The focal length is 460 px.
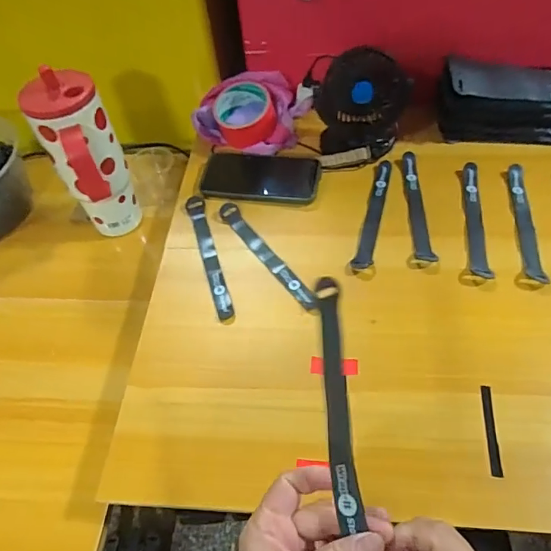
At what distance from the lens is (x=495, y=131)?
67.1cm

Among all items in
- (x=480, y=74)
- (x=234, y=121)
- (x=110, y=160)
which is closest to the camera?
(x=110, y=160)

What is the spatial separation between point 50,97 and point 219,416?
1.302ft

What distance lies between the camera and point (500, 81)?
638 mm

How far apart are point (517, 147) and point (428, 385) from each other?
0.39m

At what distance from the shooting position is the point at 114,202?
64.2 cm

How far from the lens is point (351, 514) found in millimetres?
289

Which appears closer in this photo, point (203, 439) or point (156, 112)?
point (203, 439)

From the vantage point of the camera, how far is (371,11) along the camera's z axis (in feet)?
2.27

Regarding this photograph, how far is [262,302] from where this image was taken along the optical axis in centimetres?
52.9

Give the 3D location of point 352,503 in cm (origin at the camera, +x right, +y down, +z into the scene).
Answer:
(4.9, 14.5, 29.1)

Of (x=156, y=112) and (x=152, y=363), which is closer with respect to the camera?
(x=152, y=363)

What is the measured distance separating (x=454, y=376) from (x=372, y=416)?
9.4cm

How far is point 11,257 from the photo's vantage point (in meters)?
0.64

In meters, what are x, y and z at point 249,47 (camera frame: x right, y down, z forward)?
(-0.042, -0.357, 0.718)

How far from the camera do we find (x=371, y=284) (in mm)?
537

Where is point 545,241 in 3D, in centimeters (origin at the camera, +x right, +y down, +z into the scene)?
(32.8, -4.2, 55.6)

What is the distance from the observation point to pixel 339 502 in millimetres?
294

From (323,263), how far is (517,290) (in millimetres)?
221

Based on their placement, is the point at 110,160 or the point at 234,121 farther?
the point at 234,121

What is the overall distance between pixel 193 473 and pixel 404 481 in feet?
0.69

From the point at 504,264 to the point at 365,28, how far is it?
1.393 feet

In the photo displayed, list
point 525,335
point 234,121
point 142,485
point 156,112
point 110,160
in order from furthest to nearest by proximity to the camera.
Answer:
point 156,112 → point 234,121 → point 110,160 → point 525,335 → point 142,485
